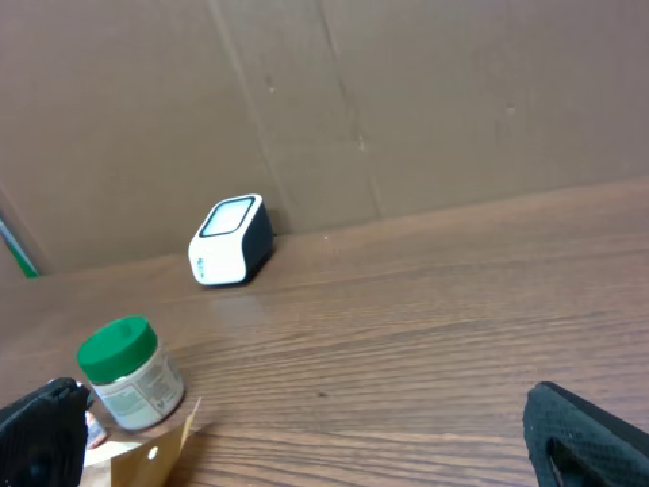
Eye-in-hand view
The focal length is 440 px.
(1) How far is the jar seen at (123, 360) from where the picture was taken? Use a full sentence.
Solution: The range from the camera to the jar seen at (123, 360) is 36.7 cm.
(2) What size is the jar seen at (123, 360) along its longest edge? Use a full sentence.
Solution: The real-world length of the jar seen at (123, 360) comes to approximately 9.7 cm.
